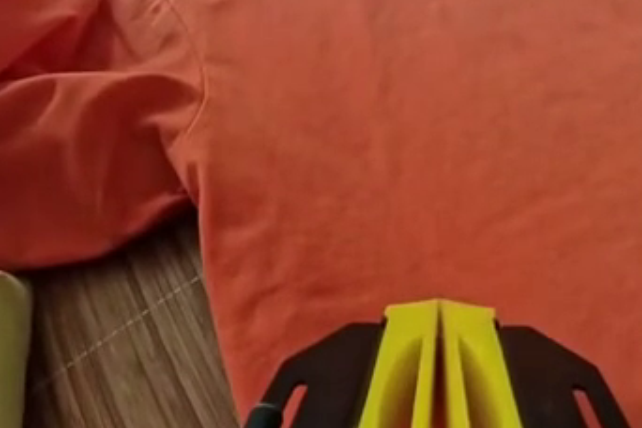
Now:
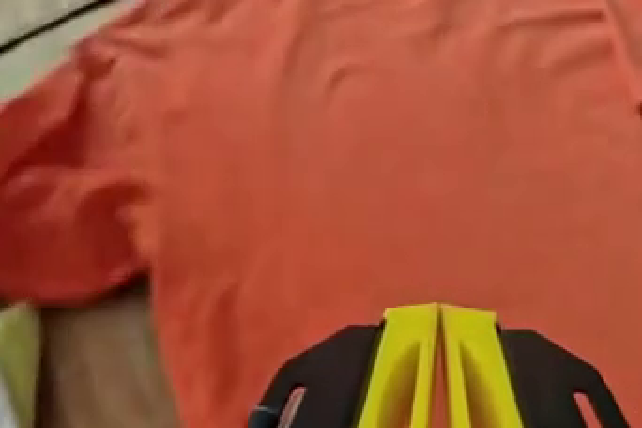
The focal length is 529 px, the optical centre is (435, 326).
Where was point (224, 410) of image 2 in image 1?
hidden
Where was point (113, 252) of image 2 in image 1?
[140, 181]
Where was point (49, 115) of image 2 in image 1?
[48, 12]
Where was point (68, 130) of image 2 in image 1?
[81, 38]
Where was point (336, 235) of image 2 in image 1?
[480, 122]
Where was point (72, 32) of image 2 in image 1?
out of view
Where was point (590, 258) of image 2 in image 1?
out of view
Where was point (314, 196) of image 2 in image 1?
[437, 73]
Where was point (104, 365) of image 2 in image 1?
[126, 346]
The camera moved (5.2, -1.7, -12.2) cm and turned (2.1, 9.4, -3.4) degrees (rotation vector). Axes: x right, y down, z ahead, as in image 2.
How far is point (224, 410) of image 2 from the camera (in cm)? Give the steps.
Match in image 1: hidden, so can't triangulate
Estimated depth ~ 28.2 cm
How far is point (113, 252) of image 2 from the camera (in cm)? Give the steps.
Match in image 1: (140, 181)
Lens distortion: too large to triangulate
Estimated depth ~ 29.5 cm
